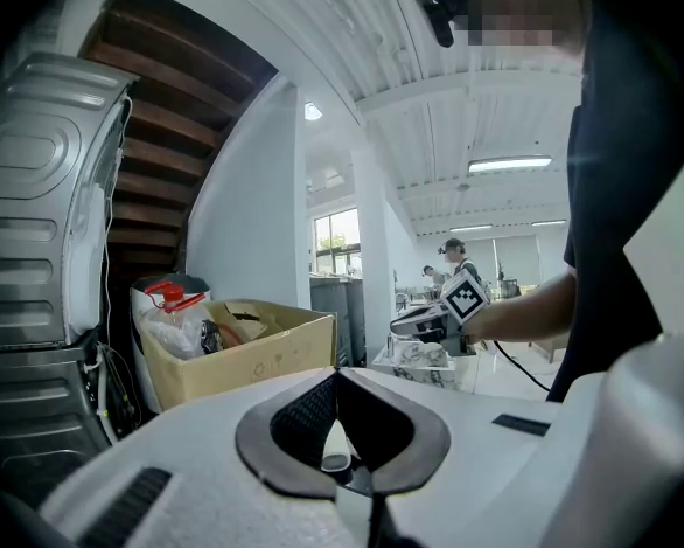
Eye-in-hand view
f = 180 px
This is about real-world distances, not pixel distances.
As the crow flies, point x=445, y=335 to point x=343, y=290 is 1114 millimeters.
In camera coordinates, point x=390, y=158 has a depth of 2176 millimeters.
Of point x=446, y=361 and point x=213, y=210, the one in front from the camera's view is point x=446, y=361.
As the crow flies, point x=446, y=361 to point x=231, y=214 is 1723 millimeters.
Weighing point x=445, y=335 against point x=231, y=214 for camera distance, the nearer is point x=445, y=335.
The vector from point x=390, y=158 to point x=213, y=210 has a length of 2264 millimeters.
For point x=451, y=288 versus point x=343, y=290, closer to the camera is point x=451, y=288.
